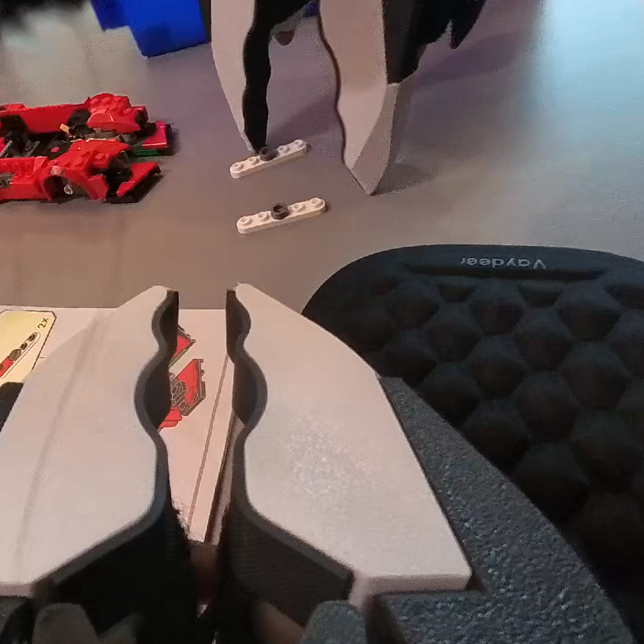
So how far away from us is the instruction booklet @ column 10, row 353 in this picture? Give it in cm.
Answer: 20.8 cm.
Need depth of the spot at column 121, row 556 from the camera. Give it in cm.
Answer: It's 6.4 cm away.
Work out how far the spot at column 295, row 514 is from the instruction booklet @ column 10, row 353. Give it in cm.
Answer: Roughly 19.0 cm in a straight line.
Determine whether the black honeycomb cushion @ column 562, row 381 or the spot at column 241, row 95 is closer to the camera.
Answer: the black honeycomb cushion @ column 562, row 381
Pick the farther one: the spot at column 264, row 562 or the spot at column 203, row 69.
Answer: The farther one is the spot at column 203, row 69.
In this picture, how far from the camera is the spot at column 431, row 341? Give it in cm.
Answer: Its depth is about 17.5 cm.
